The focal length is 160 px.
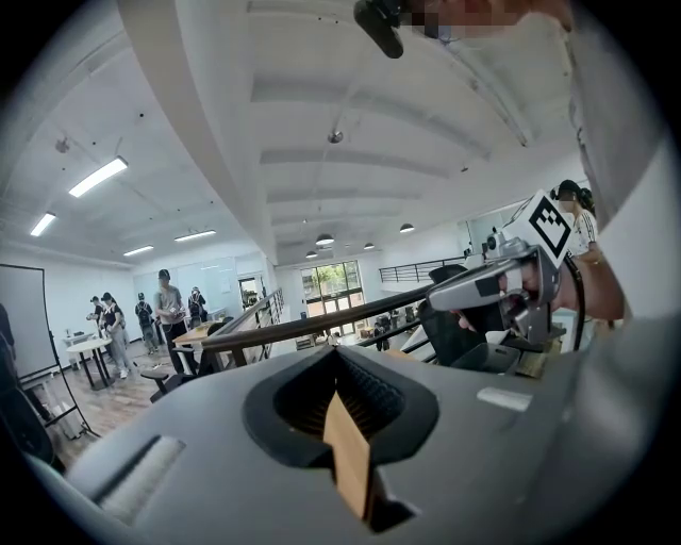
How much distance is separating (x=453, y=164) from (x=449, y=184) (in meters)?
1.06

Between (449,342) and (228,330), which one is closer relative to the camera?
(449,342)

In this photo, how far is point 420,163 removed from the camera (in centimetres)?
387.2

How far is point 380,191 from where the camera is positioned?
17.115 ft

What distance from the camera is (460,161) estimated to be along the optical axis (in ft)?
12.02

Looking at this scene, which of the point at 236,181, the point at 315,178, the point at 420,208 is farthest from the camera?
the point at 420,208

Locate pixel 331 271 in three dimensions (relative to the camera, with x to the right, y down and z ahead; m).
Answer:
(-0.317, 0.077, 7.558)

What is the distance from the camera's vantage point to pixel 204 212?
151.64 inches

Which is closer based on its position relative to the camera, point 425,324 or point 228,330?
point 425,324

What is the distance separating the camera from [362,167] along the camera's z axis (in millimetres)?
3785

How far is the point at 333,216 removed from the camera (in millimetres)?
5979

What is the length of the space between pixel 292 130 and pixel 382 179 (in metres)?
3.13

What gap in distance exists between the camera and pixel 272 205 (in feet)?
15.10

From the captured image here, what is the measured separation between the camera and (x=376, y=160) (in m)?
3.56

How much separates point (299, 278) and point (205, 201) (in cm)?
486.9

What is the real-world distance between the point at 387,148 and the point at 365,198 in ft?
6.71

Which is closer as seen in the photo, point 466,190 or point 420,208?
point 466,190

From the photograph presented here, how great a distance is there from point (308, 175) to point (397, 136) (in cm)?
231.2

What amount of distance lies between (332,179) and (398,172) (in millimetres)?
2001

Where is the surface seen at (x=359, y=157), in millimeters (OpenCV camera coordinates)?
(511, -2761, 3410)

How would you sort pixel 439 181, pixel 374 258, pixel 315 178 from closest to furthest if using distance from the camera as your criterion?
pixel 315 178, pixel 439 181, pixel 374 258

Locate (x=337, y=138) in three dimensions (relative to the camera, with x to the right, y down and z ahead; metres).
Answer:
(-0.003, -1.677, 1.707)

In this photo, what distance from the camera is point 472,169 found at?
152.14 inches
